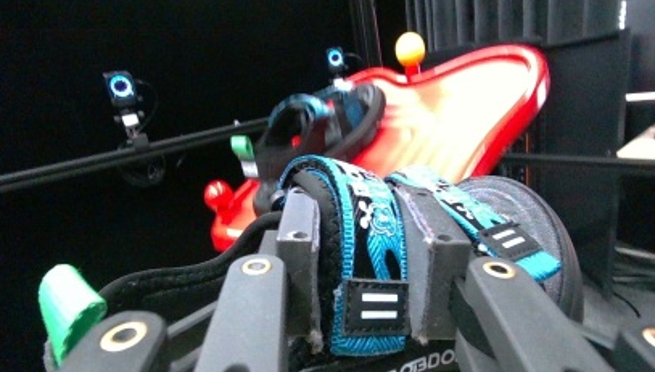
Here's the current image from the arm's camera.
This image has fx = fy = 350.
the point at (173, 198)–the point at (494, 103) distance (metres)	1.152
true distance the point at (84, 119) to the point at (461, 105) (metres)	1.131
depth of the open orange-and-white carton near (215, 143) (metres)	Can't see any open orange-and-white carton.
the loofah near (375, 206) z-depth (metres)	Not in the image.
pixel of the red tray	(456, 105)
